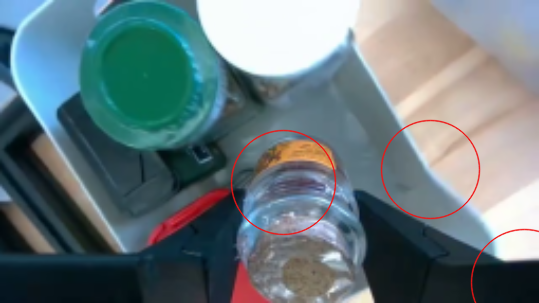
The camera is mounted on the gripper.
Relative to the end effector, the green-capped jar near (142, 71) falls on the left.
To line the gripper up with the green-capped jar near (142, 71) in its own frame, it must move 51 millimetres up.
